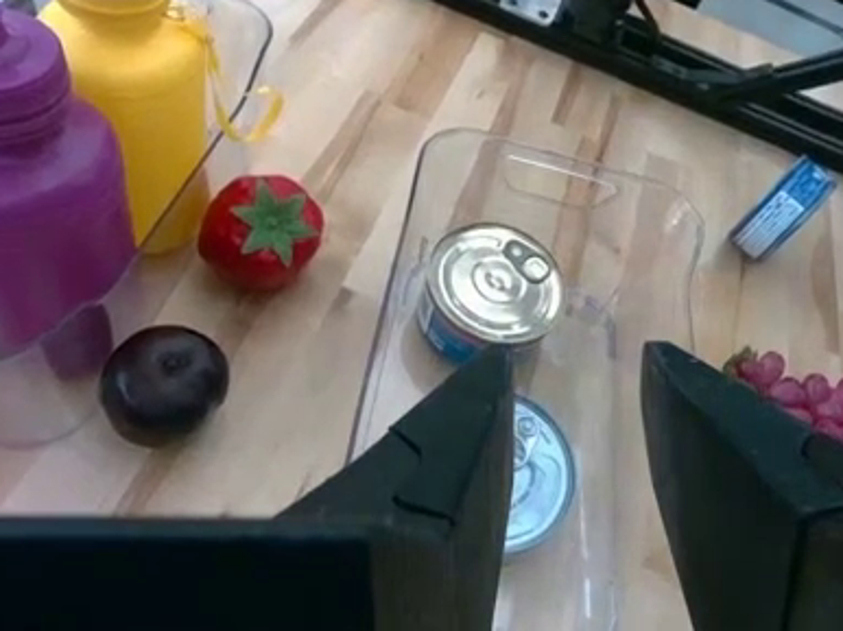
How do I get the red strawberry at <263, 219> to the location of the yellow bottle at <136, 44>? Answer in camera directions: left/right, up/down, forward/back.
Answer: Left by 3.3 cm, then up by 7.6 cm, then back by 6.8 cm.
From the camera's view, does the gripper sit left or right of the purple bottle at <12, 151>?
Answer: Right.
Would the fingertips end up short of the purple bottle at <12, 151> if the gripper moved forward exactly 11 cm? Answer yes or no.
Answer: Yes.
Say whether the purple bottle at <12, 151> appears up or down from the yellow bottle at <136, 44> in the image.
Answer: Down.
